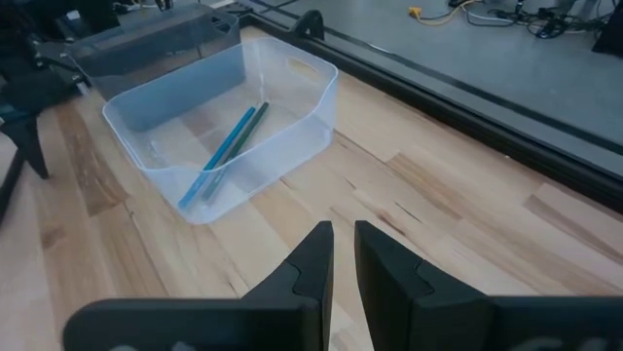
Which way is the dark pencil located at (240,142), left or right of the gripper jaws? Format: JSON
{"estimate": "left"}

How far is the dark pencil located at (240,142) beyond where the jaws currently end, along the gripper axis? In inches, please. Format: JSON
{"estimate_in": 9.9}

